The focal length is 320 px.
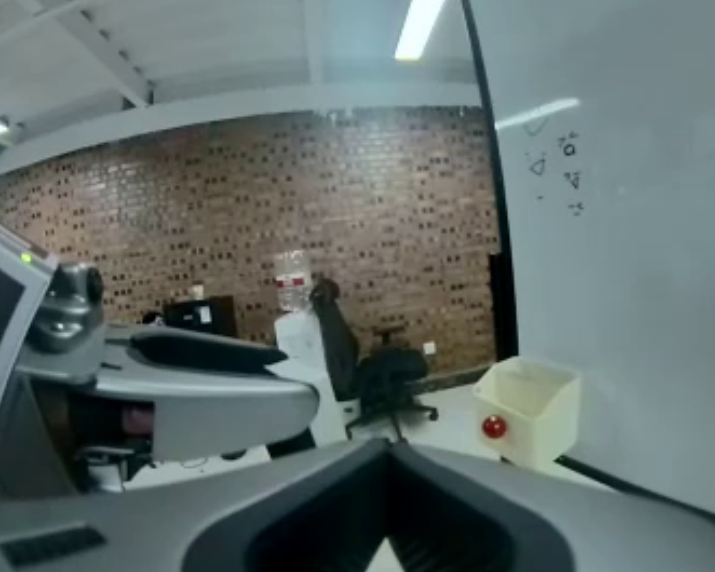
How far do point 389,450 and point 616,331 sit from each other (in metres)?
0.36

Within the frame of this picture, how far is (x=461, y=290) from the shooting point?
8.843 feet

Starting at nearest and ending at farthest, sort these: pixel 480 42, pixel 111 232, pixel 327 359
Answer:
1. pixel 480 42
2. pixel 327 359
3. pixel 111 232

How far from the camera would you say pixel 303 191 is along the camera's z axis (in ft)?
8.40

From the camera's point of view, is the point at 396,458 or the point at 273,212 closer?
the point at 396,458

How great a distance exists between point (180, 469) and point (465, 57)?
13.201 ft

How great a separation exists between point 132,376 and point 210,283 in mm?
2650

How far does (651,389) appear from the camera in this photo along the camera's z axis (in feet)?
0.91

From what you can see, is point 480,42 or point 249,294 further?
point 249,294

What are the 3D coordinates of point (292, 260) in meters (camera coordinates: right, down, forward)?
(-0.467, -0.184, 2.336)

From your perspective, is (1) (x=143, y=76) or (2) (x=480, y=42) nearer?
(2) (x=480, y=42)

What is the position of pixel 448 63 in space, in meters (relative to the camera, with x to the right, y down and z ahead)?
(0.819, -2.112, 2.628)

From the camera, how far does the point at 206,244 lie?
251.6 centimetres

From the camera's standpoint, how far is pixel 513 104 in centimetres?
40.5

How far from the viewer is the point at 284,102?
2.52m

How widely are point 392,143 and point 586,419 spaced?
2641 millimetres

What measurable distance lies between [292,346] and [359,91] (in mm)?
2168

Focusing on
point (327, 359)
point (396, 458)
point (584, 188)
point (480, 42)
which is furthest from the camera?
point (327, 359)

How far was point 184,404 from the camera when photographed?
11.6 centimetres

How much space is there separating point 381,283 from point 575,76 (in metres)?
2.35

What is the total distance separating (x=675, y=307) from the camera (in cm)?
24.7

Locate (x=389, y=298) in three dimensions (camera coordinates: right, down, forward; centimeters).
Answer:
(26.3, 10.7, 264.7)

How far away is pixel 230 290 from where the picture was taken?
2.54 m
